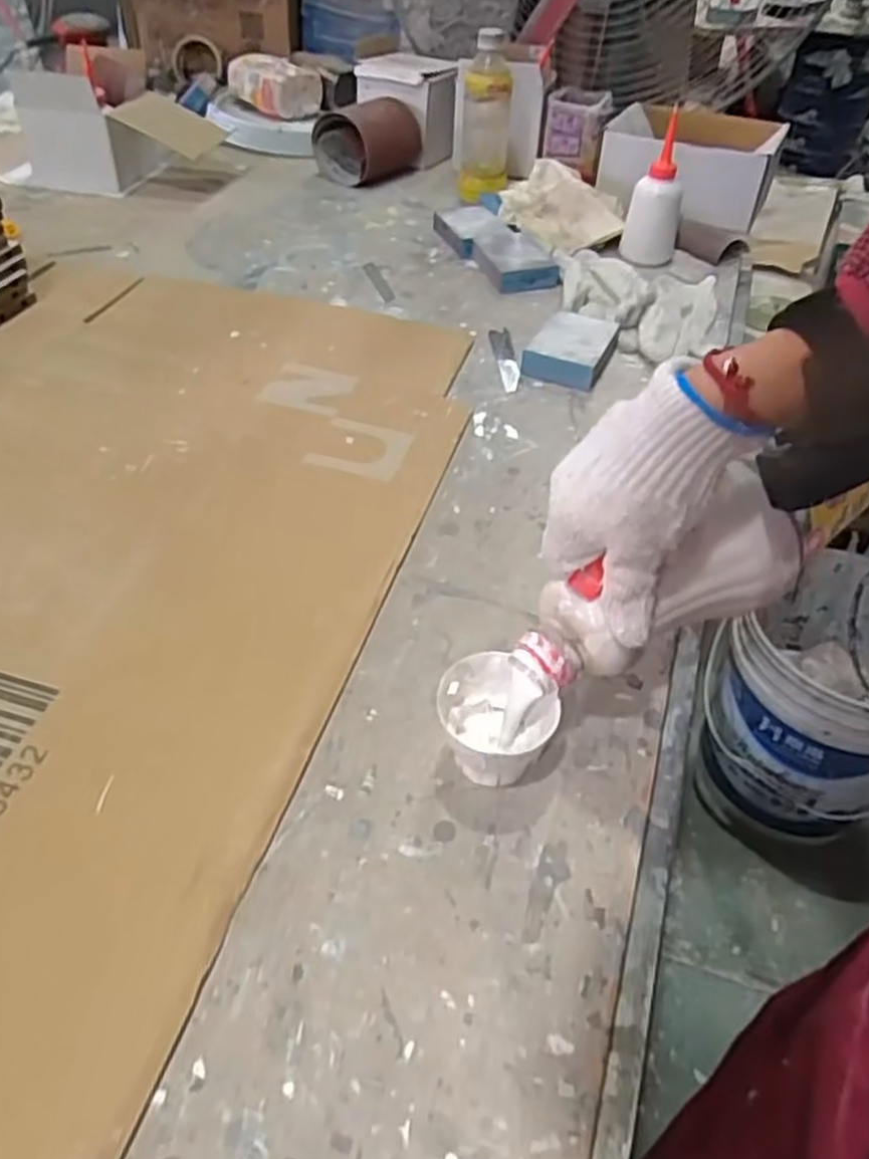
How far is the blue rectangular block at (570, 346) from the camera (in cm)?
78.8
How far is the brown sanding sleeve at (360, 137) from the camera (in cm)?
118.4
